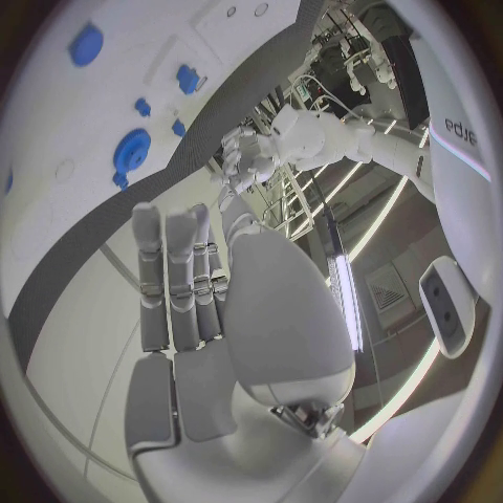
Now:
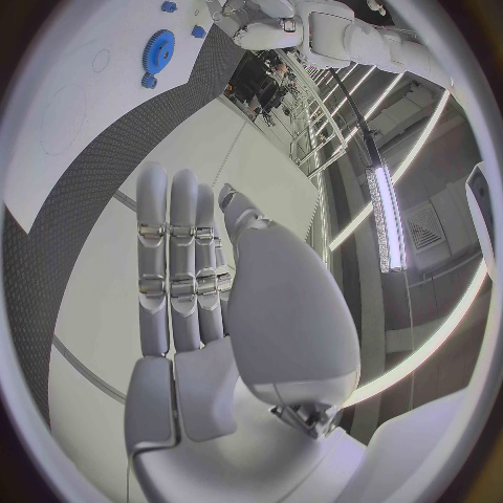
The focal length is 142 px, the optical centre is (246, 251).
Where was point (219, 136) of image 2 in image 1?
[196, 200]
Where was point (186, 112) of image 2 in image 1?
[162, 189]
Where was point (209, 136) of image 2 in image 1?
[186, 198]
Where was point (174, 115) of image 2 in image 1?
[150, 194]
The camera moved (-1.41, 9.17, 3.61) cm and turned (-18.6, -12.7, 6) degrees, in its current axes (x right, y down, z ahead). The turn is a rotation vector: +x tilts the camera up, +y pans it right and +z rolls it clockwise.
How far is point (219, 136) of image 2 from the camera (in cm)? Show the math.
In image 1: (196, 200)
Lens distortion: too large to triangulate
Depth ≈ 104.9 cm
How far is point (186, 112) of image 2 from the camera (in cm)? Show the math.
In image 1: (162, 189)
Lens distortion: too large to triangulate
Depth ≈ 34.7 cm
